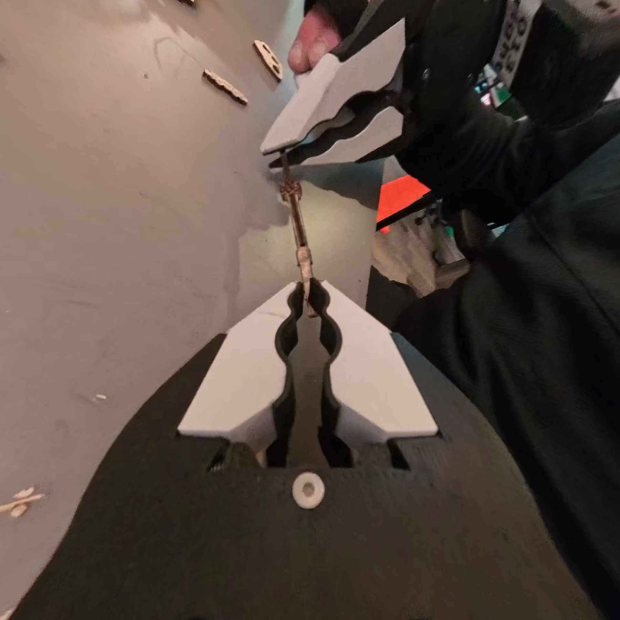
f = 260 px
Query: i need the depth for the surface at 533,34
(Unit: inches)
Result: The camera is 5.4 in from the surface at 533,34.
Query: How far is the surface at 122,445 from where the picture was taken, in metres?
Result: I'd say 0.060 m.
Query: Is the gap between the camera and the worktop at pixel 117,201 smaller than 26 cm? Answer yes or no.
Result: yes
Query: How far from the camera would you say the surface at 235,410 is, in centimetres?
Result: 6.8 cm, roughly.
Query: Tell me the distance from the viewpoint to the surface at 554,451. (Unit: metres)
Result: Approximately 0.169 m.
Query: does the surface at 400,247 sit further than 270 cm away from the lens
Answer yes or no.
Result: no
